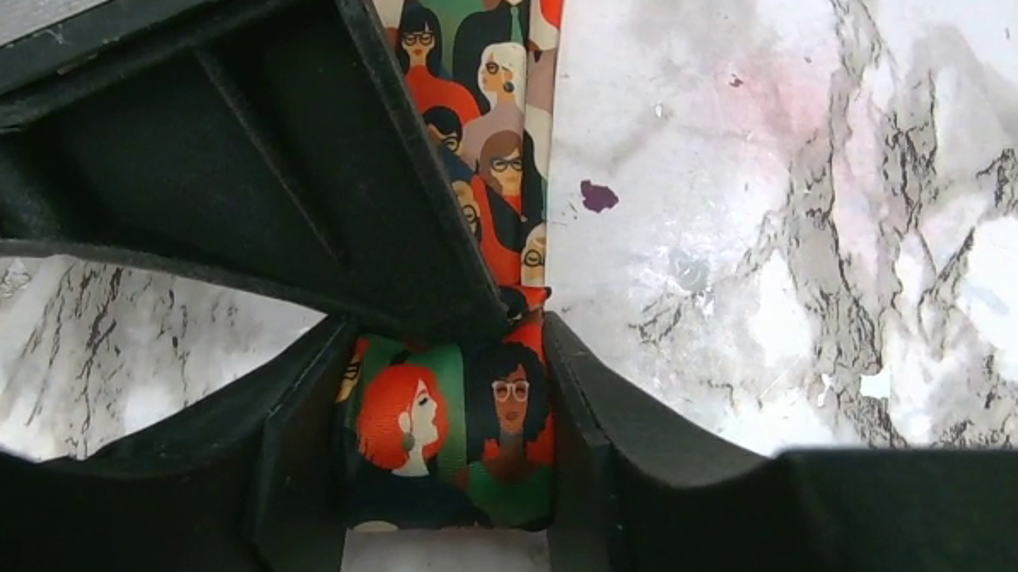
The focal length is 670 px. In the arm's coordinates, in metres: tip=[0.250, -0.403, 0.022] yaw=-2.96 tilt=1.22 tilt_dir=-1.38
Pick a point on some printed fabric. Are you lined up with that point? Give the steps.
Printed fabric: at (446, 426)
Going straight down, the gripper lands at: (447, 329)
Offset right in the picture ≈ 0.001 m
Offset up in the picture ≈ -0.023 m
Picture right, in the arm's axes = (cos(yaw), sin(yaw)) = (cos(-2.96), sin(-2.96)) = (-0.984, -0.181)
Picture up, in the arm's axes = (-sin(yaw), cos(yaw)) = (0.181, -0.984)
Move = offset right × picture right + offset up × picture up = 0.001 × (-0.984, -0.181) + (-0.023) × (0.181, -0.984) = (-0.005, 0.022) m
New position = tip + move = (0.250, -0.403) + (-0.005, 0.022) = (0.245, -0.381) m
Length of the move = √((-0.005)² + 0.022²) = 0.023 m
Lined up (within 0.02 m)? 0.023 ≥ 0.02, so no
